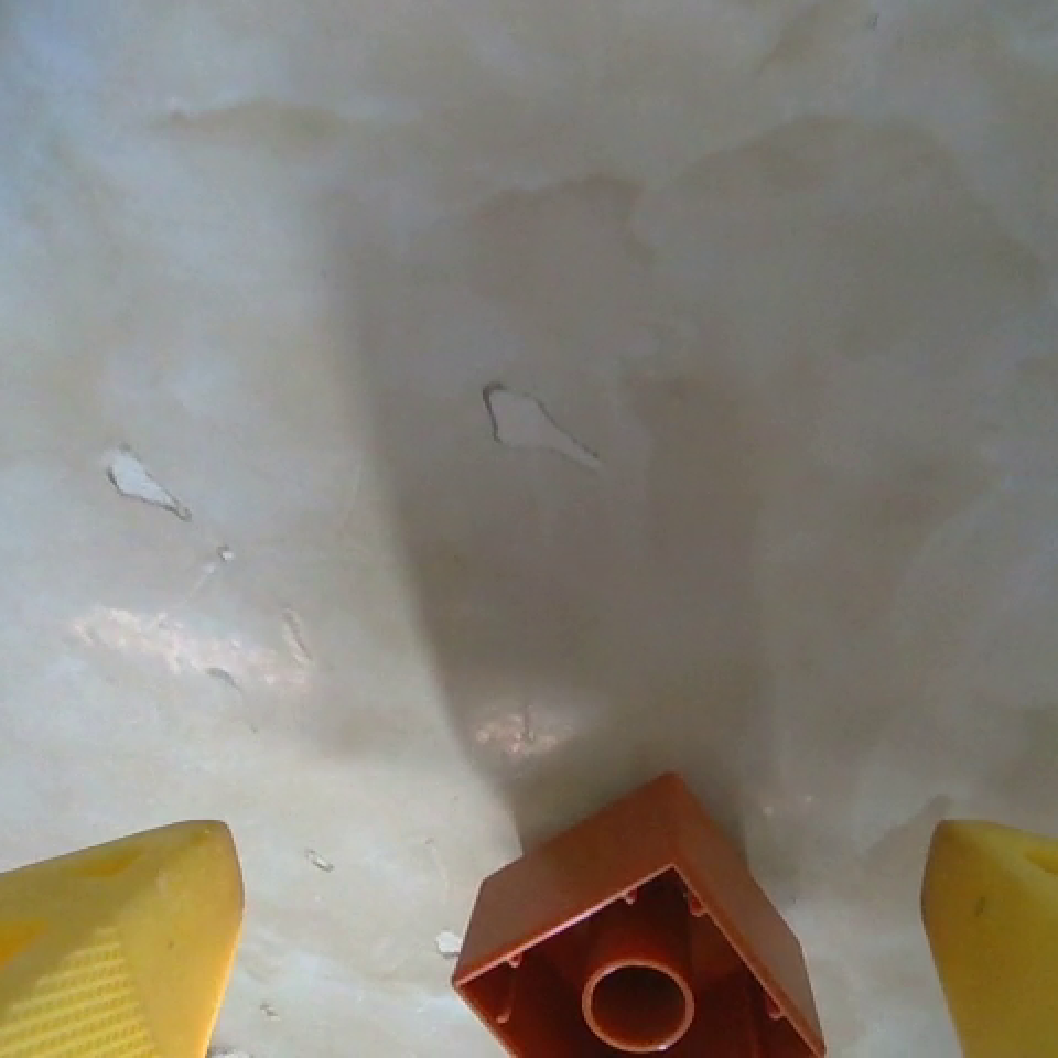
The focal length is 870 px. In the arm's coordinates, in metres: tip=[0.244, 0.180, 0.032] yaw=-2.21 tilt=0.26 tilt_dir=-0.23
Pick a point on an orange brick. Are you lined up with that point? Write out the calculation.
Orange brick: at (642, 951)
Going straight down, the gripper lands at: (601, 760)
Offset right in the picture ≈ 0.006 m
Offset up in the picture ≈ -0.015 m
Picture right, in the arm's axes = (cos(yaw), sin(yaw)) = (cos(-2.21), sin(-2.21)) = (-0.597, -0.803)
Picture up, in the arm's axes = (-sin(yaw), cos(yaw)) = (0.803, -0.597)
Move = offset right × picture right + offset up × picture up = 0.006 × (-0.597, -0.803) + (-0.015) × (0.803, -0.597) = (-0.016, 0.004) m
New position = tip + move = (0.244, 0.180) + (-0.016, 0.004) = (0.228, 0.184) m
Distance to move = √((-0.016)² + 0.004²) = 0.016 m
Lined up (within 0.02 m)? 0.016 < 0.02, so yes
